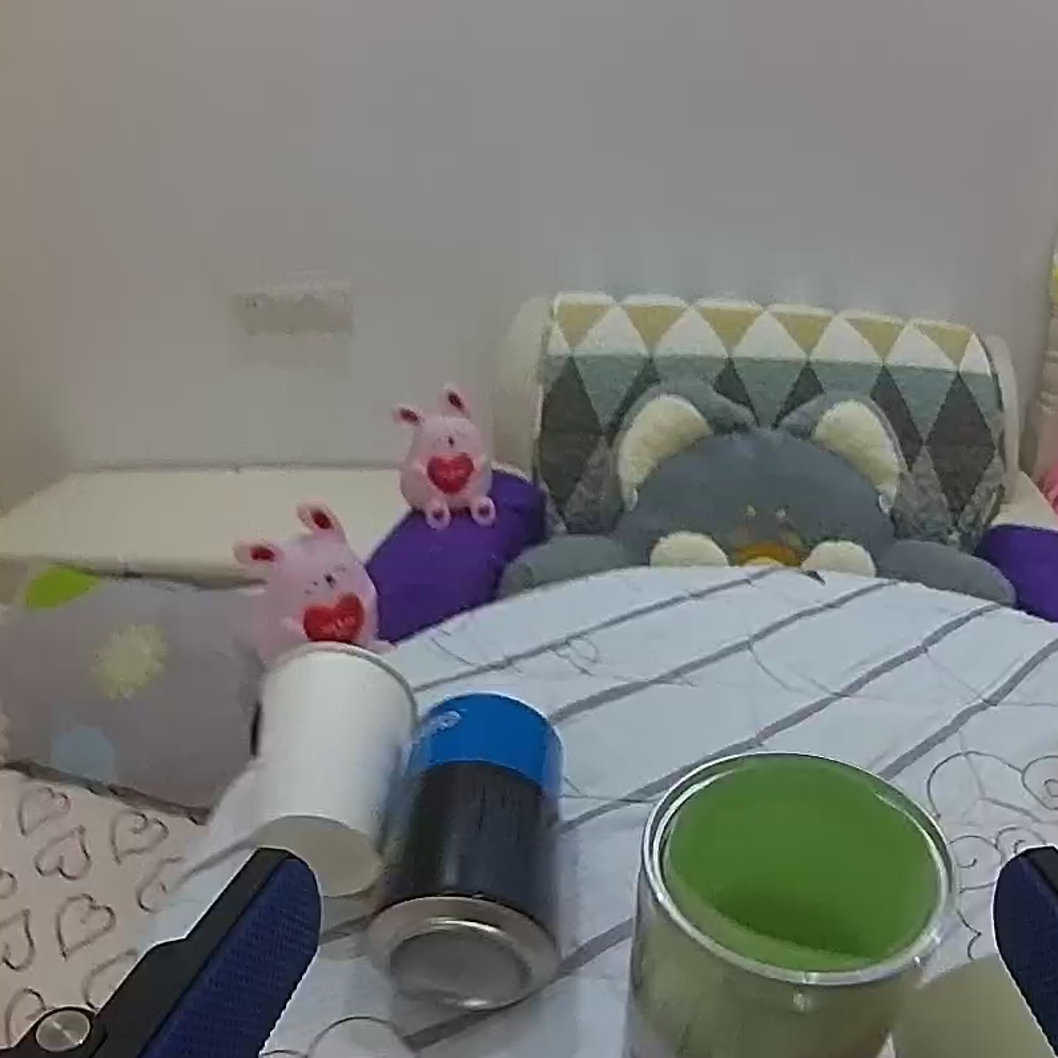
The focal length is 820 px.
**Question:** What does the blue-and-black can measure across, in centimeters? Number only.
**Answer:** 6

